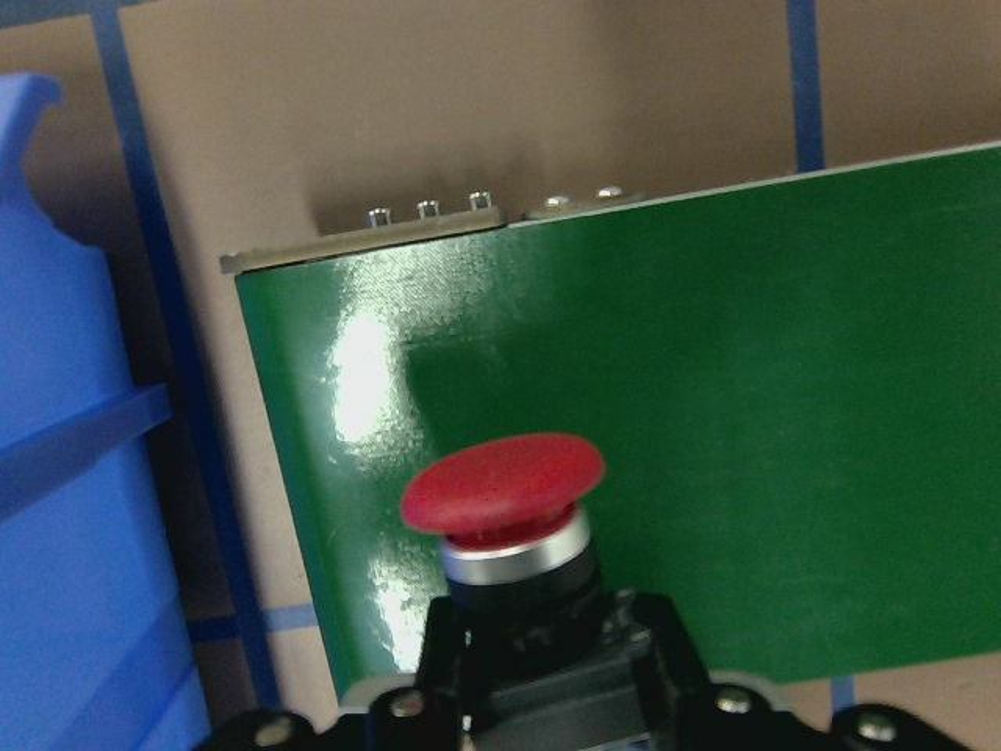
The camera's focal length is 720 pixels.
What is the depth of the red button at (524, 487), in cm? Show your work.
Physical size ≈ 4.4 cm
Endpoints: (403, 508), (602, 475)
Size in pixels = √((602 - 403)² + (508 - 475)²) = 202 px
Distance = focal length · physical size / size in pixels = 720 · 4.4 / 202 = 15.7 cm
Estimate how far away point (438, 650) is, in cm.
13.2
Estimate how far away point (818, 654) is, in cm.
21.9
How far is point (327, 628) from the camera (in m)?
0.219
